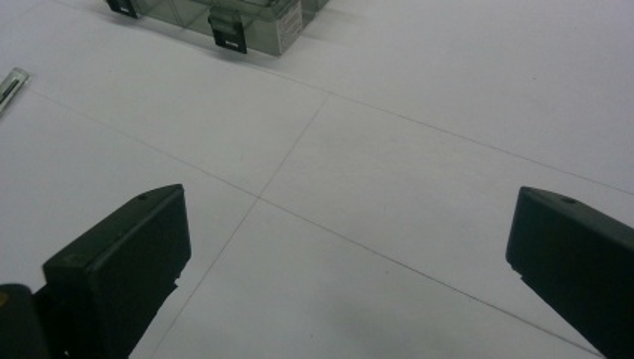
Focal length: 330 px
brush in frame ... False.
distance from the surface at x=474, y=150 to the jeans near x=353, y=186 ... No jeans in view.
